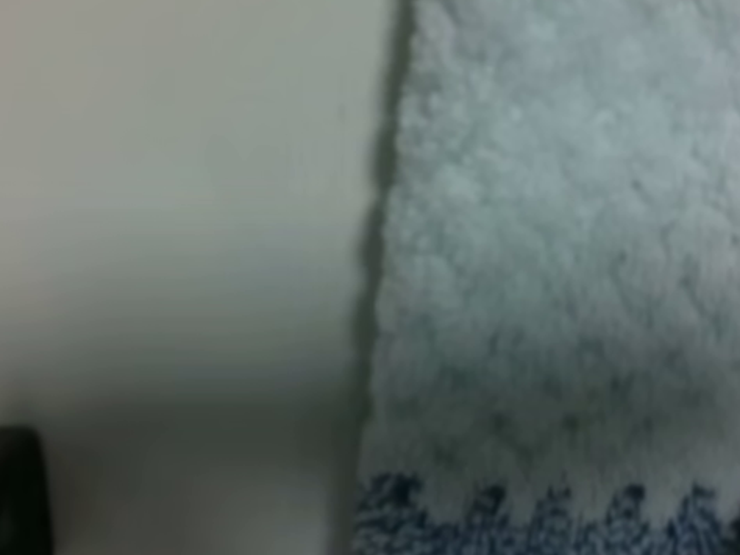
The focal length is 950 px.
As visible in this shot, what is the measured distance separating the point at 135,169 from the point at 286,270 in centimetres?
2.0

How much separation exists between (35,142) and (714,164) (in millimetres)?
73

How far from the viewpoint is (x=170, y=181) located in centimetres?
10.4

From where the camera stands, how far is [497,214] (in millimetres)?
102

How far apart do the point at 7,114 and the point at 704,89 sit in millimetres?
74

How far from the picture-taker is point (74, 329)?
11.0 centimetres

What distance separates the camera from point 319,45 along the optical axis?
3.92 inches

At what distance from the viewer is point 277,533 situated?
121 mm

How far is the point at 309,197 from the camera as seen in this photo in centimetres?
10.6

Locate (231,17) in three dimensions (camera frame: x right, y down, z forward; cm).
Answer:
(-1.4, -2.7, 9.8)

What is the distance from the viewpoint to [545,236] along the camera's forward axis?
102 millimetres

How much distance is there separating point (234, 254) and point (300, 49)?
24 millimetres

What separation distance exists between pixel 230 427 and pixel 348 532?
0.066 ft

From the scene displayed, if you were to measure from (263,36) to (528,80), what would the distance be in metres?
0.028

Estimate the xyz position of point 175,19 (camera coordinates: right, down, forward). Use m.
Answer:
(-0.020, -0.027, 0.098)

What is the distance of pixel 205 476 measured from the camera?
11.8 cm

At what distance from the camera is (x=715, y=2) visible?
0.320ft

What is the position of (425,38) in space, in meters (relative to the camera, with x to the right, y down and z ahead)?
(0.006, -0.025, 0.100)

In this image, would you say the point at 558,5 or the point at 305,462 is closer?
the point at 558,5
